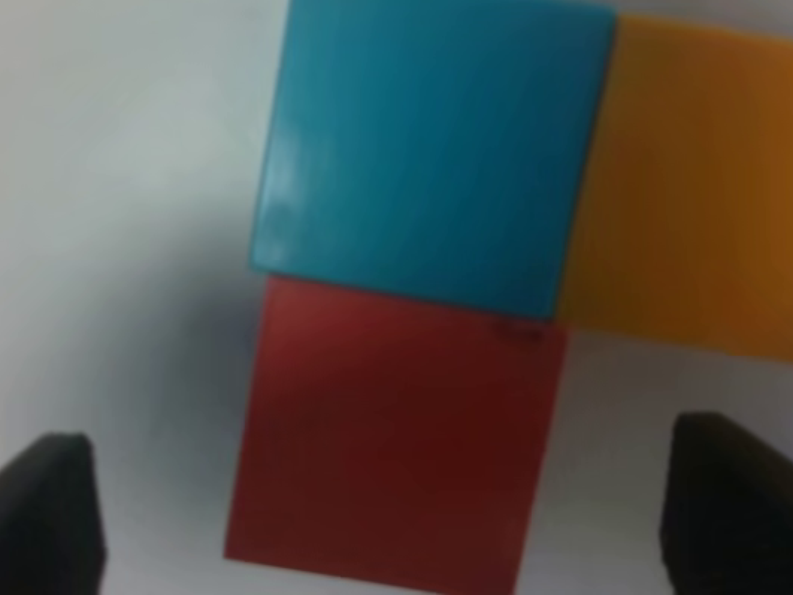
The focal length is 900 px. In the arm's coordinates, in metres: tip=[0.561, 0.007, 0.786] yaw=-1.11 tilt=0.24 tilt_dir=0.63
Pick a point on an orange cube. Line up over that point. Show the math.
Orange cube: pixel (714, 192)
Spot straight below the gripper: (372, 465)
Gap right in the image: about 0.045 m
Gap up in the image: about 0.037 m
Image right, in the arm's axes = (cos(yaw), sin(yaw)) = (cos(-1.11), sin(-1.11)) = (0.445, -0.896)
Image up, in the arm's axes = (-sin(yaw), cos(yaw)) = (0.896, 0.445)
Move = gap right * image right + gap up * image up = 0.045 * (0.445, -0.896) + 0.037 * (0.896, 0.445) = (0.053, -0.024) m
Goal = tip + move = (0.561, 0.007) + (0.053, -0.024) = (0.614, -0.017) m
Distance to move = sqrt(0.053^2 + (-0.024)^2) = 0.058 m
Lined up before the move (within 0.02 m)? 0.058 >= 0.02, so no
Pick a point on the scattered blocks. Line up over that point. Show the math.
Scattered blocks: pixel (438, 313)
Spot straight below the gripper: (372, 465)
Gap right in the image: about 0.009 m
Gap up in the image: about 0.021 m
Image right, in the arm's axes = (cos(yaw), sin(yaw)) = (cos(-1.11), sin(-1.11)) = (0.445, -0.896)
Image up, in the arm's axes = (-sin(yaw), cos(yaw)) = (0.896, 0.445)
Move = gap right * image right + gap up * image up = 0.009 * (0.445, -0.896) + 0.021 * (0.896, 0.445) = (0.023, 0.001) m
Goal = tip + move = (0.561, 0.007) + (0.023, 0.001) = (0.584, 0.008) m
Distance to move = sqrt(0.023^2 + 0.001^2) = 0.023 m
Lined up before the move (within 0.02 m)? 0.023 >= 0.02, so no
